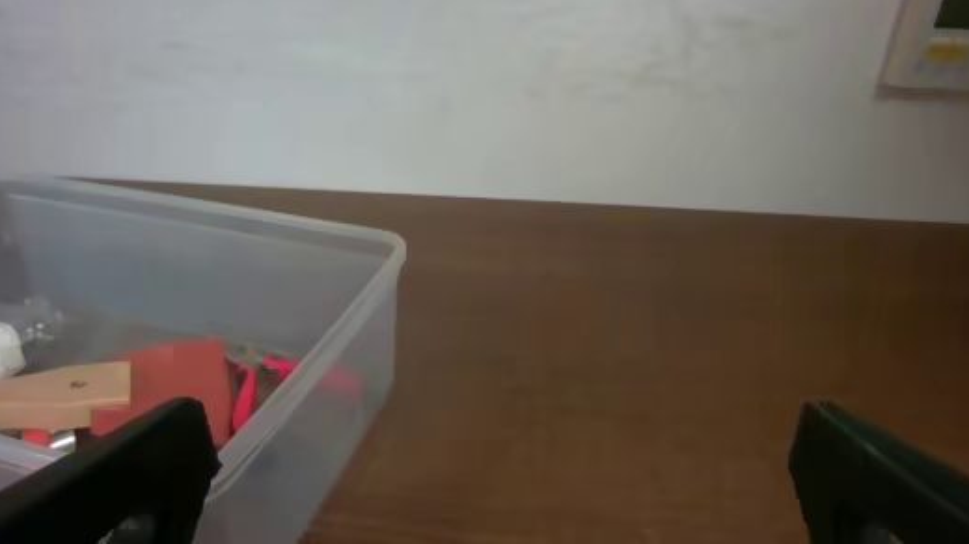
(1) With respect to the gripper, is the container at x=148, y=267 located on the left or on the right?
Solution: left
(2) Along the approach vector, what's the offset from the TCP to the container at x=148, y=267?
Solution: 272 millimeters
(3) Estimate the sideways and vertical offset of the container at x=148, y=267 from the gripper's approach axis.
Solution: 232 millimeters left, 131 millimeters down
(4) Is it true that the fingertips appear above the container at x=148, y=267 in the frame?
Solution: no
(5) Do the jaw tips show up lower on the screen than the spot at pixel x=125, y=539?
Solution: no
